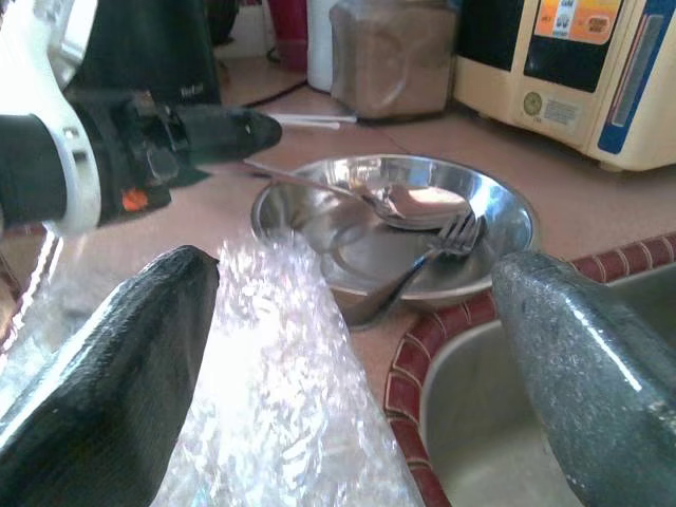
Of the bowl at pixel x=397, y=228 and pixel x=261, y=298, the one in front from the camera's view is pixel x=261, y=298.
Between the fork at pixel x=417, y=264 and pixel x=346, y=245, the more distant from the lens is pixel x=346, y=245.
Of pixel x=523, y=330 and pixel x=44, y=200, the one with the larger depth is pixel x=44, y=200.
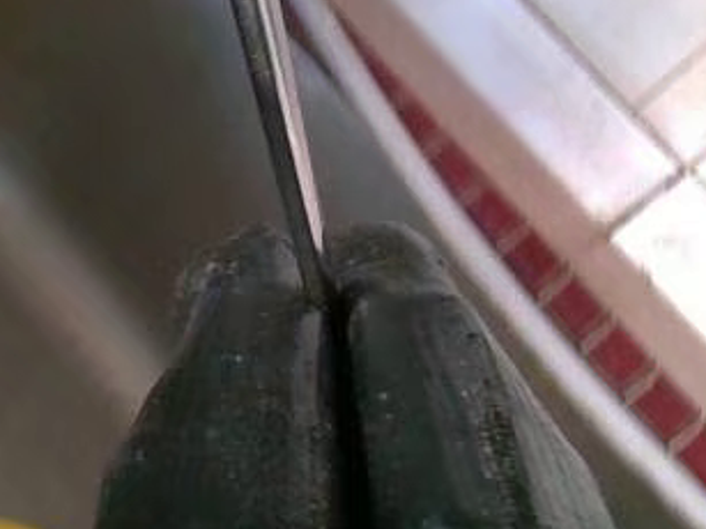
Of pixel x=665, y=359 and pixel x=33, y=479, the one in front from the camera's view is pixel x=33, y=479.
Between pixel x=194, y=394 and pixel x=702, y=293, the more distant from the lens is pixel x=702, y=293.
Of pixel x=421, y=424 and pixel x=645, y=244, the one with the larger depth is pixel x=645, y=244.
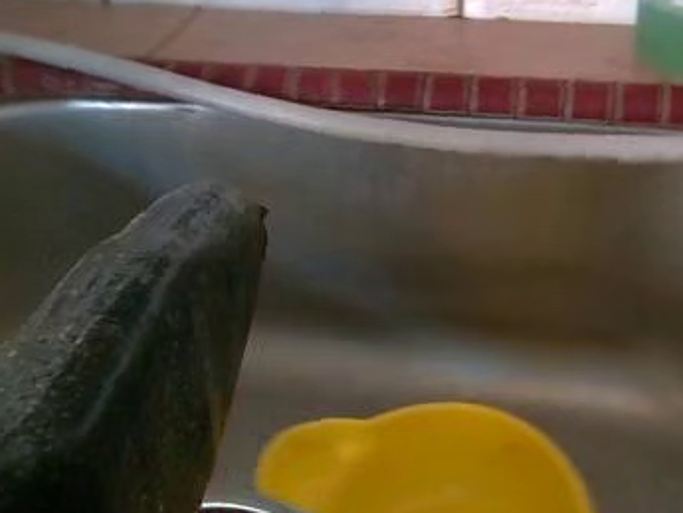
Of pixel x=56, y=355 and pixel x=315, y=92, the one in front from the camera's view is pixel x=56, y=355.
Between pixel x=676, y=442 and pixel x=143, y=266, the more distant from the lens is pixel x=676, y=442.
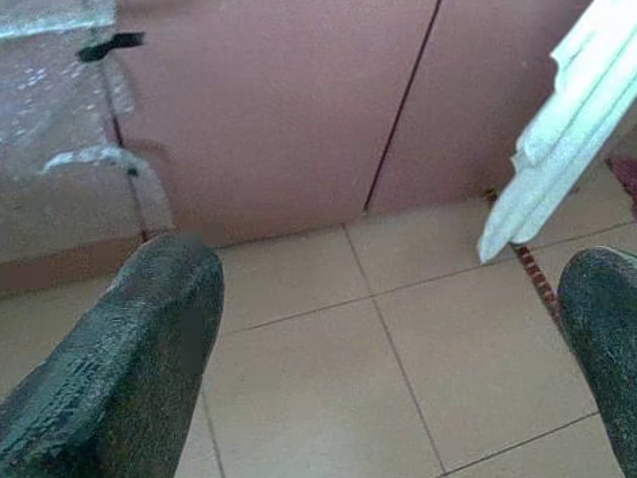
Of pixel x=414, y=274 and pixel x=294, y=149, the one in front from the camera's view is pixel x=294, y=149.
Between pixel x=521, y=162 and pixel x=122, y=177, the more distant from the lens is pixel x=521, y=162.
